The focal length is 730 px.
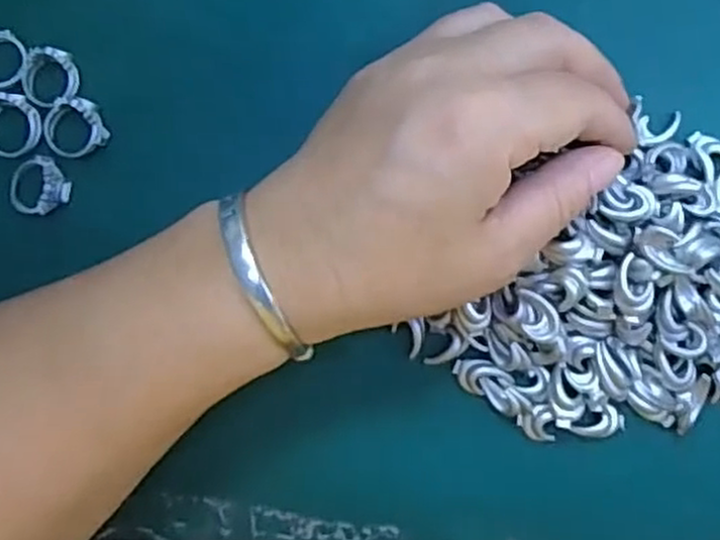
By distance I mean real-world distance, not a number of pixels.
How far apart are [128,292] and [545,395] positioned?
0.138 m

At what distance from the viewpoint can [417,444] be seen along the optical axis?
0.868ft

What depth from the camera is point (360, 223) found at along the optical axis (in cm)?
19.7

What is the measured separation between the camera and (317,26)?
0.259m

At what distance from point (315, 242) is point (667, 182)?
0.405ft

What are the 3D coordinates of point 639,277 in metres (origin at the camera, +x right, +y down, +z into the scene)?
(0.092, 0.001, 0.237)

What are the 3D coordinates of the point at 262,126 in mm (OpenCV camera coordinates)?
(-34, -52, 257)

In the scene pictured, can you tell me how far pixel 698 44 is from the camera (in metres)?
0.248

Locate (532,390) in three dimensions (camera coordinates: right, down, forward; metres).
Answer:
(0.059, 0.039, 0.253)

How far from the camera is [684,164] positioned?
0.800 feet

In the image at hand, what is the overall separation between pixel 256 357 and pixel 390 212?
0.060m

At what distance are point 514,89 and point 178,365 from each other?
12.0 centimetres

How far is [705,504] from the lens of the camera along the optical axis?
250mm

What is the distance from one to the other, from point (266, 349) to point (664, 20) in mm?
182

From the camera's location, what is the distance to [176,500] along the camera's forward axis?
0.279m

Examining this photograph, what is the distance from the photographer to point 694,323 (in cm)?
23.5

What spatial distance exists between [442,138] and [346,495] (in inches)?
5.50

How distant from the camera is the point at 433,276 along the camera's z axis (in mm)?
204
